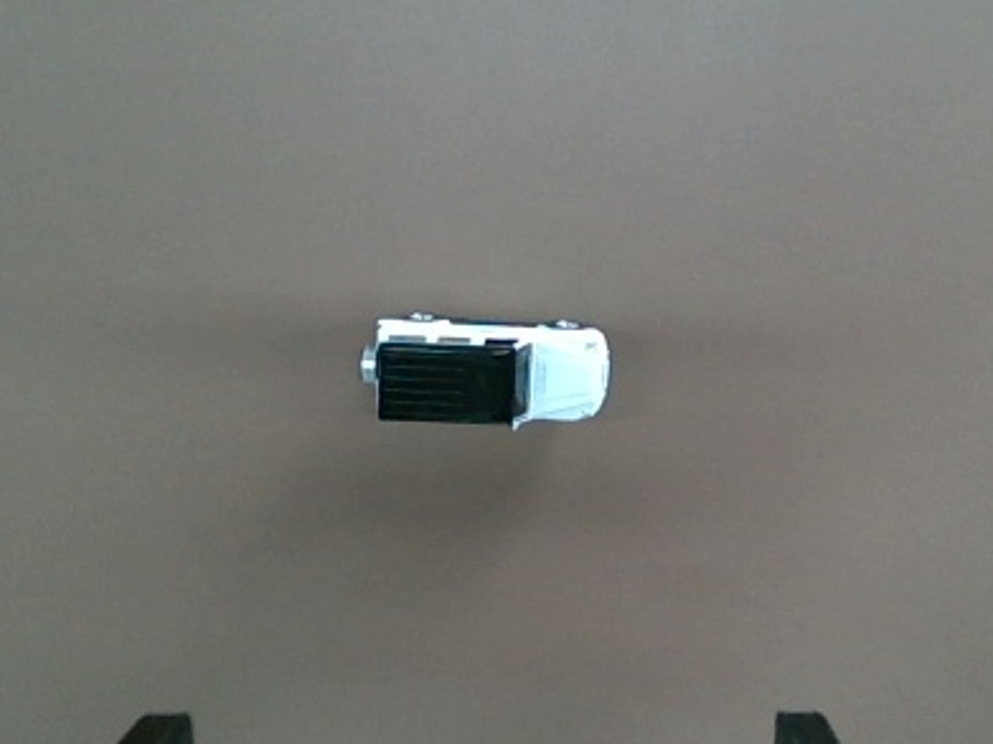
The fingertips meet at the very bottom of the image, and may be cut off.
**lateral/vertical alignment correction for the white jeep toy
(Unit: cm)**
left 4.4 cm / up 2.8 cm

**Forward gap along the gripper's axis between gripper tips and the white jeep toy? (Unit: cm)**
~34.3 cm

